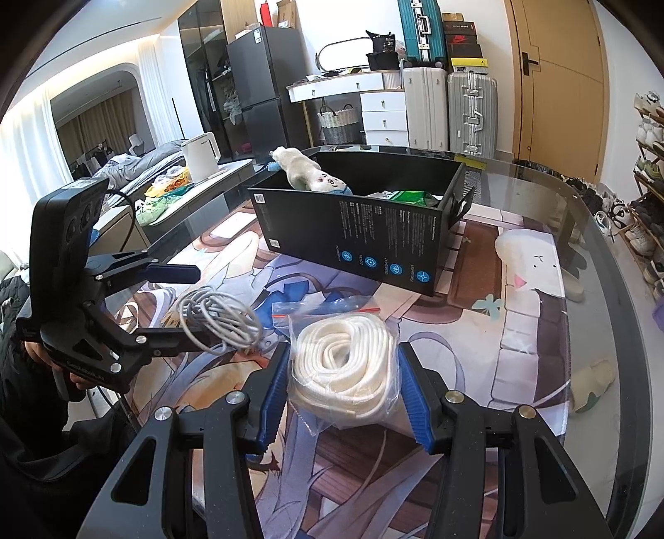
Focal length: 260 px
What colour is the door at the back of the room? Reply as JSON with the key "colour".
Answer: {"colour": "light brown"}
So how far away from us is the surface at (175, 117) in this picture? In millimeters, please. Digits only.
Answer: 2254
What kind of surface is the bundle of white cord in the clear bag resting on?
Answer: A table mat with anime-style artwork
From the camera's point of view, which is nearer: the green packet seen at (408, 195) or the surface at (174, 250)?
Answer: green packet seen at (408, 195)
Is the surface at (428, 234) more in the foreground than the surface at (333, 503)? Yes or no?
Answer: No.
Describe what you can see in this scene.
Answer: A gripper with blue-lined jaws reaches over a glass table covered by an illustrated mat, towards a coil of white cord in a clear bag. Another coiled cable and an open black box with a white plush toy at its edge are also on the table, and a second gripper is held at the left. Behind them is a room with suitcases, a dark fridge, a white desk, a wooden door and a rack of shoes.
